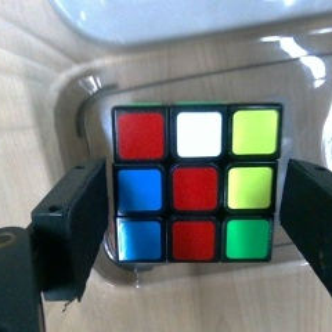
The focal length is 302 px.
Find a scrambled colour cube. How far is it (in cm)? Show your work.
Location: (194, 184)
Opposite edges: (114, 183), (276, 183)
Size in pixels = 276 - 114 = 162 px
Real size ~ 4.6 cm
Depth = focal length * real size / size in pixels = 302 * 4.6 / 162 = 8.6 cm
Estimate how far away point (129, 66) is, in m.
0.150
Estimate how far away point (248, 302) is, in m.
0.179
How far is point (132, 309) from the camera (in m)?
0.179
